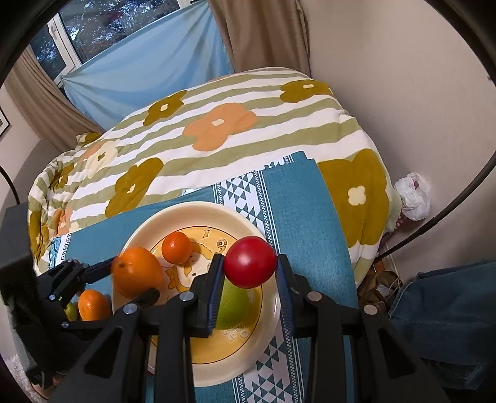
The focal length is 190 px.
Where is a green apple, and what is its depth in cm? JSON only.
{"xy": [235, 301], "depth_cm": 13.9}
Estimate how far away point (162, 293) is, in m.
0.19
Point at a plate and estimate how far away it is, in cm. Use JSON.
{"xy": [221, 357], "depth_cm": 14.6}
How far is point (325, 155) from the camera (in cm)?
46.8
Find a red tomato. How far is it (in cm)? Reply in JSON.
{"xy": [250, 262], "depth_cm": 10.4}
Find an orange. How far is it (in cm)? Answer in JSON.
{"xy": [136, 270], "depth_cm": 15.9}
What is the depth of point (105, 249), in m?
0.25
